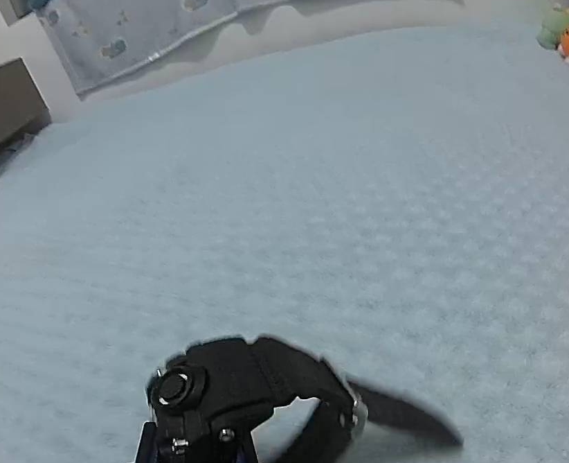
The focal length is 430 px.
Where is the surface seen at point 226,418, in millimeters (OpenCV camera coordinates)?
(-12, 41, 86)

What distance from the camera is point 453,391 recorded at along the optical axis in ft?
0.60

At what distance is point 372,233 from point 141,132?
52.8 centimetres

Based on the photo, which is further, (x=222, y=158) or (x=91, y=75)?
(x=91, y=75)

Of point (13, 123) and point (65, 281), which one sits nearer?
point (65, 281)

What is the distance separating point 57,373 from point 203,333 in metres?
0.11

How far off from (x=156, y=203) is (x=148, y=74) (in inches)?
34.37

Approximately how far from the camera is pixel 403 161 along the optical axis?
0.40 m

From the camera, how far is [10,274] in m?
0.38

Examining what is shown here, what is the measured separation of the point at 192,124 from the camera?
0.65 m

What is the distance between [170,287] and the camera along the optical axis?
295 mm

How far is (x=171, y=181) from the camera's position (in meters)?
0.47

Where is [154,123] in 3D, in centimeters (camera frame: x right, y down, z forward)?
(-22.1, -20.1, 72.3)

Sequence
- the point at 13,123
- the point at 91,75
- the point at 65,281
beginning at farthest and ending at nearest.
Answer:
1. the point at 91,75
2. the point at 13,123
3. the point at 65,281

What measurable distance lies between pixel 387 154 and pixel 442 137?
0.07 metres

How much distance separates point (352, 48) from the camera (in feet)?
3.02

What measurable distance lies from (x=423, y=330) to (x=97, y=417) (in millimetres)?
190

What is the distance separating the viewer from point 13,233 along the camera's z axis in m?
0.49

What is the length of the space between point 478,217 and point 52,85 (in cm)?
124.3

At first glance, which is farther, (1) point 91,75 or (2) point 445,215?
(1) point 91,75

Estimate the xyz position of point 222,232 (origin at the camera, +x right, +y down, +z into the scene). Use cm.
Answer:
(-5.0, 0.1, 34.5)

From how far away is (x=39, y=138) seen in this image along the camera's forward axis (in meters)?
1.03

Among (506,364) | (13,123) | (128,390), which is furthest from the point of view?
(13,123)
